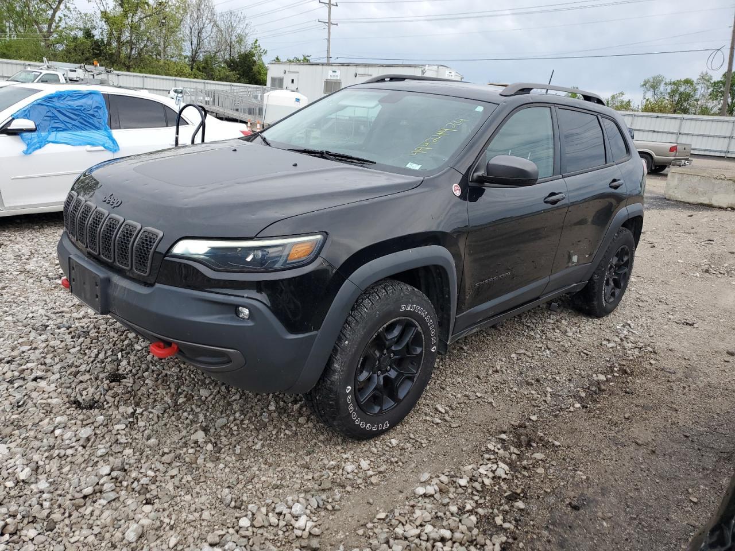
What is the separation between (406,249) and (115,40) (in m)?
52.9

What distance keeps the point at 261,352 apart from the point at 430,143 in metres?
1.65

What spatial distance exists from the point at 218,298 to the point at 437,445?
1513 mm

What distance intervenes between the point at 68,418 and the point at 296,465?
124 cm

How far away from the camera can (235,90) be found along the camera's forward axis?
2617 cm

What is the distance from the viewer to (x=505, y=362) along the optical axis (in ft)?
13.6

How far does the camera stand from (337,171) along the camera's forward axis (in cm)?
299

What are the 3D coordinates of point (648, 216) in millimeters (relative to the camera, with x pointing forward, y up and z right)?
(10688, 1129, 5340)

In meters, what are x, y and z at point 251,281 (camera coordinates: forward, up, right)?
(2.32, -0.02, -0.48)

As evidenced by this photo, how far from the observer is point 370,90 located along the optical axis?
13.0 feet

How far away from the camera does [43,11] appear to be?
45.4 m

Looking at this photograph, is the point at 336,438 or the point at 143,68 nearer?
the point at 336,438

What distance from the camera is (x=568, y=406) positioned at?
144 inches

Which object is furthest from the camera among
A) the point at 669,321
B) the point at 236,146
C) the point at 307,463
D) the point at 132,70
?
the point at 132,70

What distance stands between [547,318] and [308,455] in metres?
2.94

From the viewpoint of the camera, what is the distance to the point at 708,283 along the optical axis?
21.7 feet

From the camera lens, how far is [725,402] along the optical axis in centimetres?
388

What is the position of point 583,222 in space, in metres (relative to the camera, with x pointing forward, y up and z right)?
(4.14, 0.39, 1.59)

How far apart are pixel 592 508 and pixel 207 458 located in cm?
189

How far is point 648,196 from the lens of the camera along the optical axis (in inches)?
516

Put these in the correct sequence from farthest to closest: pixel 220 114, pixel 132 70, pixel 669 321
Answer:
pixel 132 70 → pixel 220 114 → pixel 669 321

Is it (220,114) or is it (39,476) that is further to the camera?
(220,114)

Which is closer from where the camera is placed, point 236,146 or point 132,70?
point 236,146
